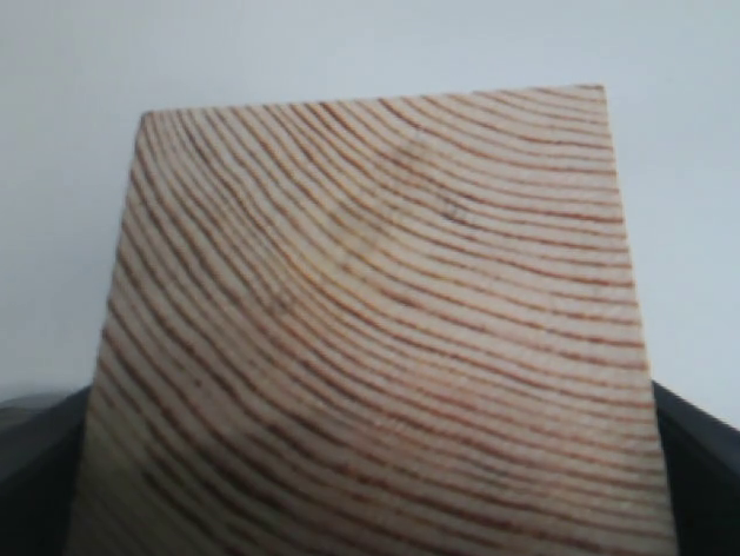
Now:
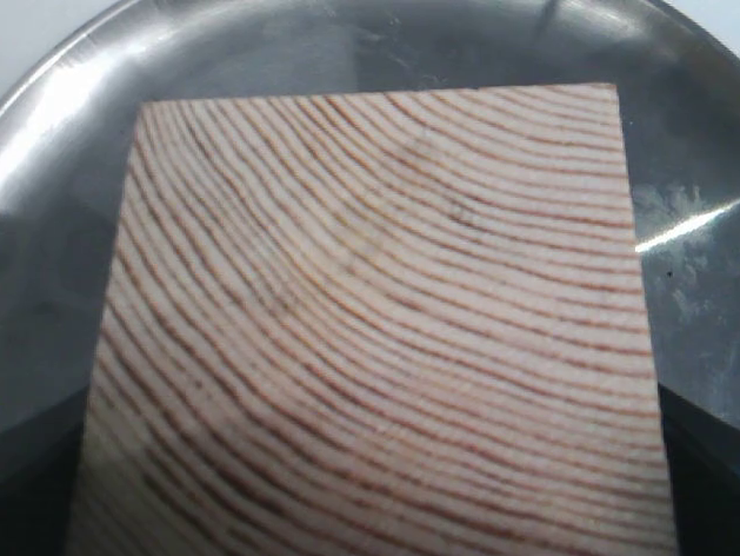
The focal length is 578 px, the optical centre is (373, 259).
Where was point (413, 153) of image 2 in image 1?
moved
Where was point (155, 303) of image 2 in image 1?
moved
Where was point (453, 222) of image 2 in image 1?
moved
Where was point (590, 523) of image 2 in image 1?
on the gripper
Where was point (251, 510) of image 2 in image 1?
on the gripper
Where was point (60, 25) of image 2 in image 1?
out of view
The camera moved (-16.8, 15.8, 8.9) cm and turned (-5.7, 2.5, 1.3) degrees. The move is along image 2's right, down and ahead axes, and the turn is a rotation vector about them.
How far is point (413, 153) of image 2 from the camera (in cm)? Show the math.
Same point in image 1: it moved, so can't triangulate
Estimated depth: about 8.6 cm
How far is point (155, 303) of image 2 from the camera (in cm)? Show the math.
Same point in image 1: it moved, so can't triangulate
Estimated depth: about 7.8 cm
